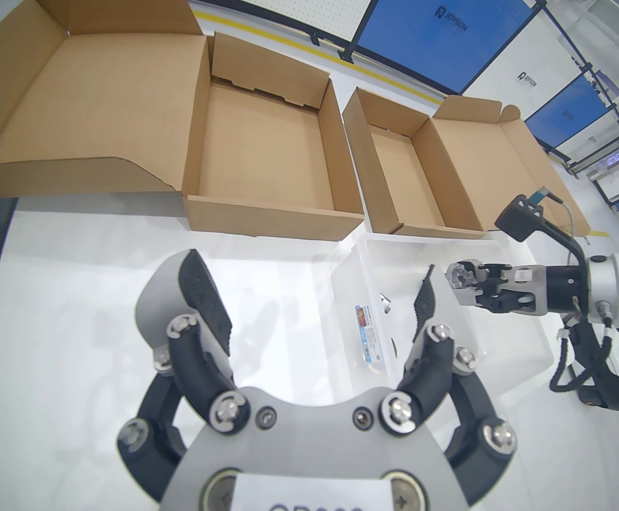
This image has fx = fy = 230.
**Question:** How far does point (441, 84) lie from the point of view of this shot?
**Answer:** 204.7 cm

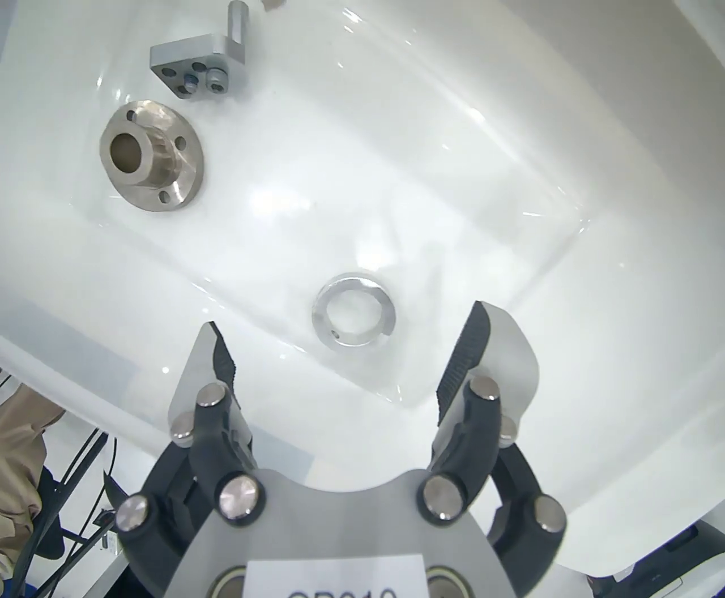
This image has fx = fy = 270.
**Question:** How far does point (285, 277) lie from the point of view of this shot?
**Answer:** 17.6 cm

